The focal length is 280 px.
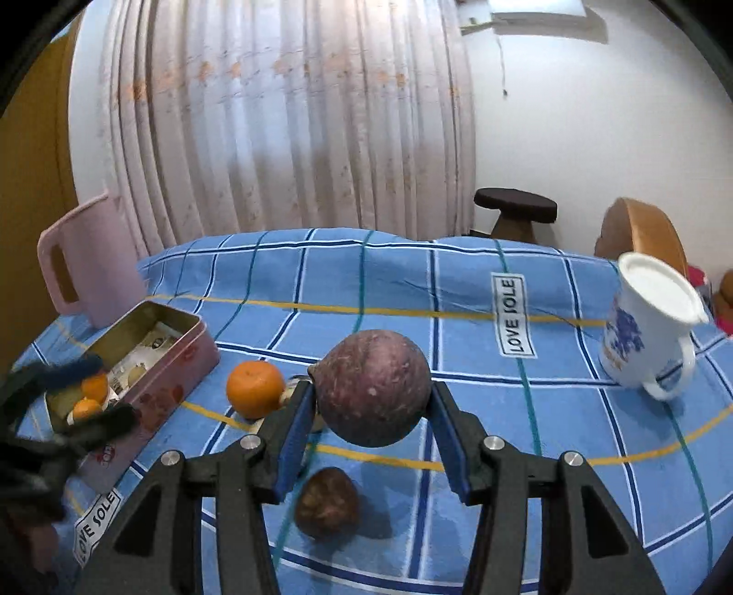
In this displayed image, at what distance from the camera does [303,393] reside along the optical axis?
10.6 centimetres

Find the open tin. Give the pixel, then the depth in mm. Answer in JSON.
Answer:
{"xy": [183, 362], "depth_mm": 206}

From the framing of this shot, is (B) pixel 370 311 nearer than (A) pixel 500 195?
Yes

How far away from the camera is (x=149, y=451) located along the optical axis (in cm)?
15.9

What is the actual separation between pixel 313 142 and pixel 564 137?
1866 millimetres

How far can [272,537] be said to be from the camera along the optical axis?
0.389 ft

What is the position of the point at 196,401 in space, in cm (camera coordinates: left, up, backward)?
(15.3, -7.6, -20.7)

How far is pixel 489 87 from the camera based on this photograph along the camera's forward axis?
155.5cm

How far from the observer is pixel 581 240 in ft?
5.773

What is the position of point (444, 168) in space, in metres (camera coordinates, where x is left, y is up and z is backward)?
(-0.537, 1.058, -1.772)

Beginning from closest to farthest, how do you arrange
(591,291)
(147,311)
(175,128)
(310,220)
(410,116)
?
(591,291) → (147,311) → (175,128) → (310,220) → (410,116)

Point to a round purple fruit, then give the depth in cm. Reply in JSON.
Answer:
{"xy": [374, 387], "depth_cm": 9.6}

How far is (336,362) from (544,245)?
2.366 m

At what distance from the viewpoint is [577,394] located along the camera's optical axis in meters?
0.179

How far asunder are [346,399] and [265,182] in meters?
1.247

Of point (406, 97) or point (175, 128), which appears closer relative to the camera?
point (175, 128)

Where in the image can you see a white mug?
[651,330]

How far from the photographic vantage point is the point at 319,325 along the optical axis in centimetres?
28.6

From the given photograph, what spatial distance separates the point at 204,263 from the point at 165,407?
256mm

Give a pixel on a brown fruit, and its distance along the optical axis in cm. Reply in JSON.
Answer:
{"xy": [326, 502], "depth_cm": 11.9}

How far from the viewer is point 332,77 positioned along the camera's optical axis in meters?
0.947

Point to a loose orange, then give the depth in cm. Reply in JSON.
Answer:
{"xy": [254, 388], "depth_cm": 18.3}

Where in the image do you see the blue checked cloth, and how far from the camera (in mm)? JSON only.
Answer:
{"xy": [458, 293], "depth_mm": 271}
